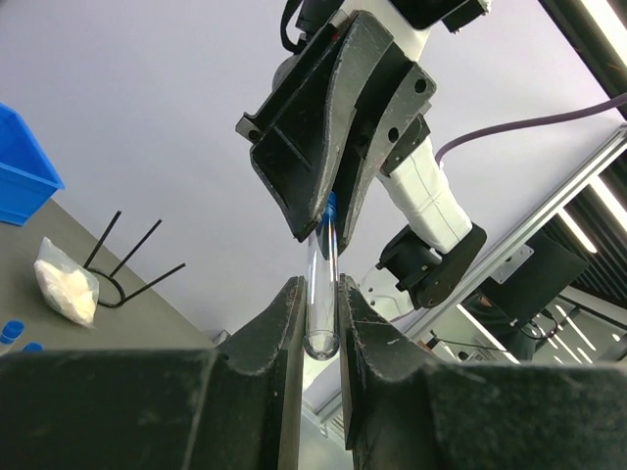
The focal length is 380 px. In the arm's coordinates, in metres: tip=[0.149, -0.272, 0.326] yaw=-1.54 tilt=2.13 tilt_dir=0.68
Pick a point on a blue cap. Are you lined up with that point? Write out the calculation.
Blue cap: pixel (14, 328)
Going straight down, the gripper lands at: (321, 284)
Offset right in the image ≈ -0.141 m
Offset up in the image ≈ 0.155 m, ignoring height (the point only appears below the landing spot because of the viewpoint)
Image right, in the arm's axes = (cos(yaw), sin(yaw)) = (cos(-1.54), sin(-1.54)) = (0.031, -1.000)
Image up, in the arm's axes = (-sin(yaw), cos(yaw)) = (1.000, 0.031)
Move = offset right × image right + offset up × image up = -0.141 × (0.031, -1.000) + 0.155 × (1.000, 0.031) = (0.151, 0.146) m
Goal = tip + move = (0.149, -0.272) + (0.151, 0.146) = (0.300, -0.126) m
Length of the move = √(0.151² + 0.146²) = 0.210 m
Lined up (within 0.02 m)? 0.210 ≥ 0.02, so no
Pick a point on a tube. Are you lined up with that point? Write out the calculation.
Tube: pixel (320, 337)
Going straight down, the gripper lands at: (321, 284)
Offset right in the image ≈ 0.008 m
Offset up in the image ≈ -0.028 m
Image right, in the arm's axes = (cos(yaw), sin(yaw)) = (cos(-1.54), sin(-1.54)) = (0.031, -1.000)
Image up, in the arm's axes = (-sin(yaw), cos(yaw)) = (1.000, 0.031)
Move = offset right × image right + offset up × image up = 0.008 × (0.031, -1.000) + (-0.028) × (1.000, 0.031) = (-0.028, -0.009) m
Goal = tip + move = (0.149, -0.272) + (-0.028, -0.009) = (0.121, -0.281) m
Length of the move = √((-0.028)² + (-0.009)²) = 0.029 m
Lined up (within 0.02 m)? 0.029 ≥ 0.02, so no
